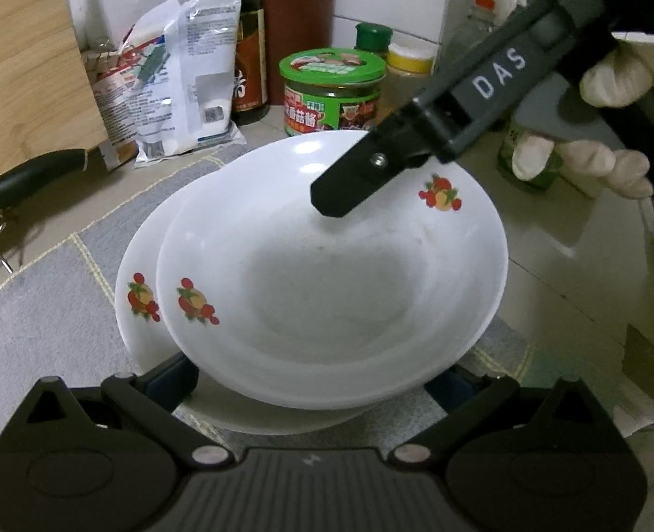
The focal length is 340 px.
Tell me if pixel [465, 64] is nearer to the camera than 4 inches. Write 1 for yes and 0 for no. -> 1
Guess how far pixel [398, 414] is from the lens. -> 6.7 inches
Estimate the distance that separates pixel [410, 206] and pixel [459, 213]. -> 1.3 inches
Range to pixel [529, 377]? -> 7.2 inches
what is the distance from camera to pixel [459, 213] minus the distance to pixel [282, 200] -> -1.1 inches
